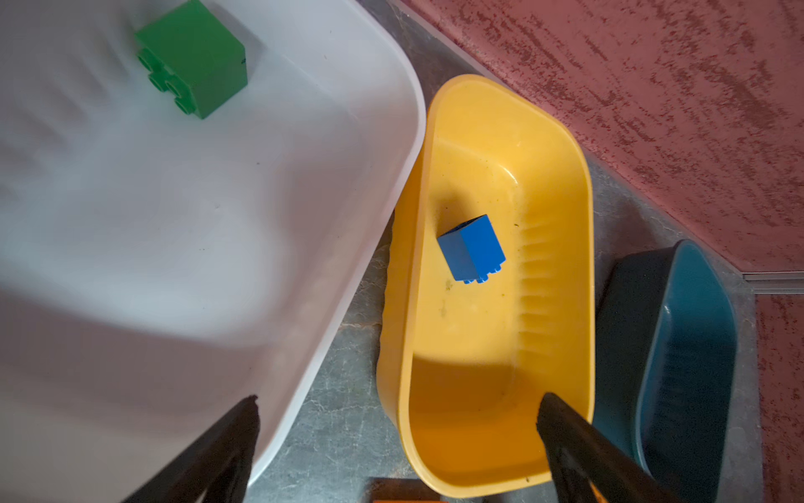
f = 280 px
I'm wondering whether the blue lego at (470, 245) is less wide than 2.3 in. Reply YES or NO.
YES
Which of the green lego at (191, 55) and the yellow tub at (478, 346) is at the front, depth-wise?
The green lego
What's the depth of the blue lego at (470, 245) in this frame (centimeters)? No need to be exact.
21 cm
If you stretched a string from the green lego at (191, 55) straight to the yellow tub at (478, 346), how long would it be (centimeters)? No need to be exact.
27 cm
